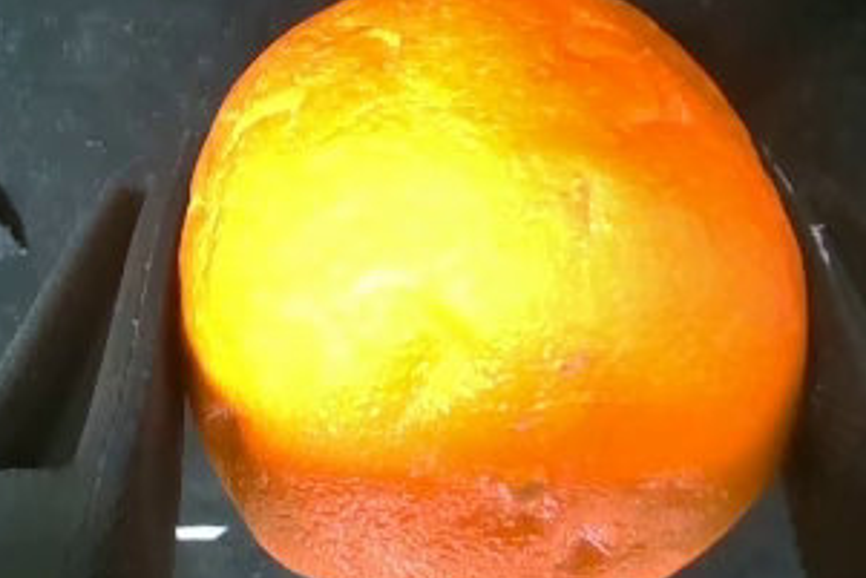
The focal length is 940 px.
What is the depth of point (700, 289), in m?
0.08
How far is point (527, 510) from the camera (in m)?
0.09
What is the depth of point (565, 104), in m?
0.09
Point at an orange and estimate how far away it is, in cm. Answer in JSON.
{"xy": [490, 283], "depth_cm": 7.9}
